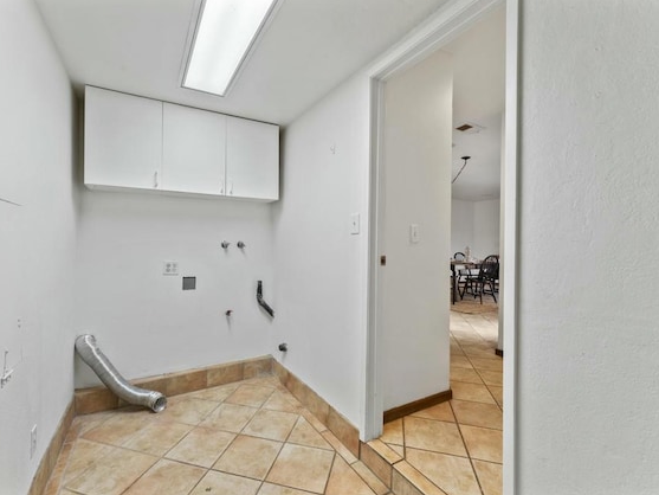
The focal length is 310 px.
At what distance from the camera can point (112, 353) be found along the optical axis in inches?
85.6

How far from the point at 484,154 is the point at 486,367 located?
9.89ft

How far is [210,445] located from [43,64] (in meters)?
2.14

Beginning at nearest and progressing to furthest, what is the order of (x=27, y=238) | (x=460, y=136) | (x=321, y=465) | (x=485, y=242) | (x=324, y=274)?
(x=27, y=238), (x=321, y=465), (x=324, y=274), (x=460, y=136), (x=485, y=242)

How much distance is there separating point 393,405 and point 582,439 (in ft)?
3.69

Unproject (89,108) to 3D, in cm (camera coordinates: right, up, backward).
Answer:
(-155, 89, -189)

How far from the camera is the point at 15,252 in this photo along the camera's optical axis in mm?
1091

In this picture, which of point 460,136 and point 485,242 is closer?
point 460,136

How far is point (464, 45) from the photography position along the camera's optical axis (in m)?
1.97

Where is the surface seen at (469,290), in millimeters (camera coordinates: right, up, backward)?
(3267, -1021, -7512)

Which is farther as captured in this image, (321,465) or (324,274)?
(324,274)

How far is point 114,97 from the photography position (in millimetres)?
1964

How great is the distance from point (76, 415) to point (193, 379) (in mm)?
760

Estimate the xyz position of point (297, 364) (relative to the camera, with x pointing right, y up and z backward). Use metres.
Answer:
(-0.26, -0.91, -2.39)

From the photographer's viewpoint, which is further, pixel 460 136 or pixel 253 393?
pixel 460 136

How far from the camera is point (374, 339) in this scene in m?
1.71

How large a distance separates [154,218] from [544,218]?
2454mm

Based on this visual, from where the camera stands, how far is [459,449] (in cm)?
164

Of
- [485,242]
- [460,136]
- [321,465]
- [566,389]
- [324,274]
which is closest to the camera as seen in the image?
[566,389]

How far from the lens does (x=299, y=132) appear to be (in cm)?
244

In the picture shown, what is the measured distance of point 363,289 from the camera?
5.62 ft

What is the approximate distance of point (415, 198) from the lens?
6.51ft

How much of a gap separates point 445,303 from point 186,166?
209cm
